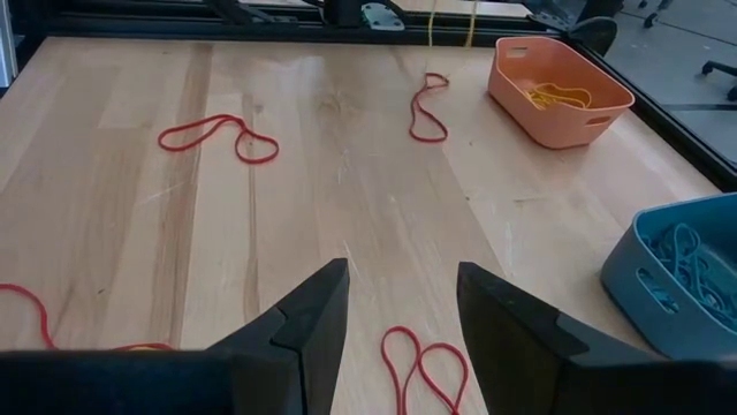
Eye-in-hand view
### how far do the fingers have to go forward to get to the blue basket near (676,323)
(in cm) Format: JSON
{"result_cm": 10.5}

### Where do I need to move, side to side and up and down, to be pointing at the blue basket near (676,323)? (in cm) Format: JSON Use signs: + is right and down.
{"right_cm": 18.8, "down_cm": 9.9}

